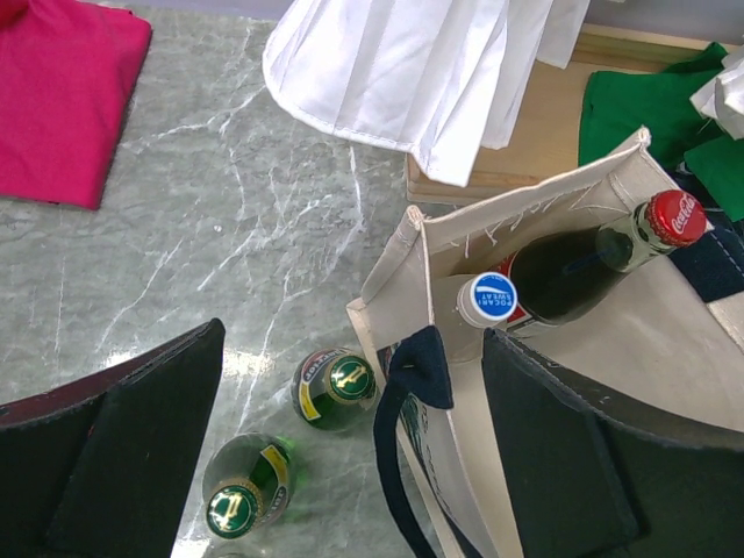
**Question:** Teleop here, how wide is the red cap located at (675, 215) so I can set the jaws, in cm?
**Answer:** 2.8 centimetres

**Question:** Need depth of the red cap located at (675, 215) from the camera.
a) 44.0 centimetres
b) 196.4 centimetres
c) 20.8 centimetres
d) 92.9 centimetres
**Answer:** c

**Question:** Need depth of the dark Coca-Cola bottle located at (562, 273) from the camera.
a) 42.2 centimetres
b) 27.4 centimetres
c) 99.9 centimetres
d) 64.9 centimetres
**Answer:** b

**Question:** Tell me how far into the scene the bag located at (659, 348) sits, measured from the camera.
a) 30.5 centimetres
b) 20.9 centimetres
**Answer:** a

